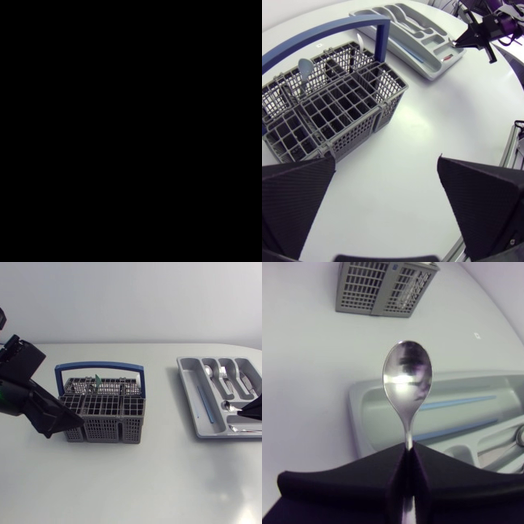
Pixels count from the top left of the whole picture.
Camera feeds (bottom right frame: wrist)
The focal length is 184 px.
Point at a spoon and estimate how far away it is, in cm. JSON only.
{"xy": [406, 371], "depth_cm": 11.6}
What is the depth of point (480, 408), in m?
0.299
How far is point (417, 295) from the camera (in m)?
0.284
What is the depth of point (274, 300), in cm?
22.8
